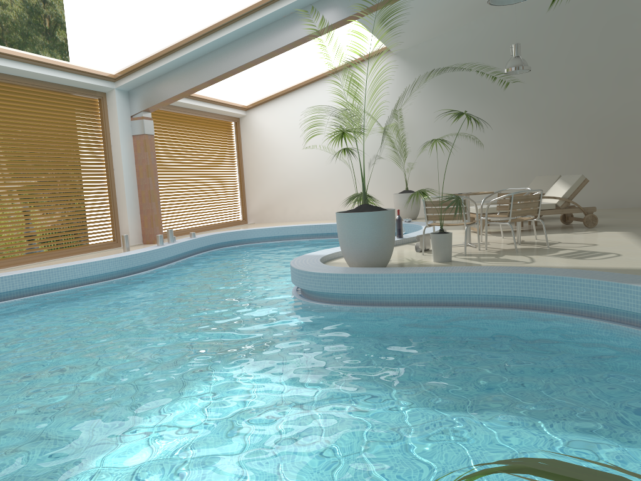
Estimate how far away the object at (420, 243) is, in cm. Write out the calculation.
Edge pixels: (415, 246), (430, 242)
Actual span ≈ 21.5 cm
Span in the image = √((430 − 415)² + (246 − 242)²) = 16 px
Focal length ≈ 560 px
Distance from the camera = focal length × actual span / span in the image = 560 × 21.5 / 16 = 752.5 cm
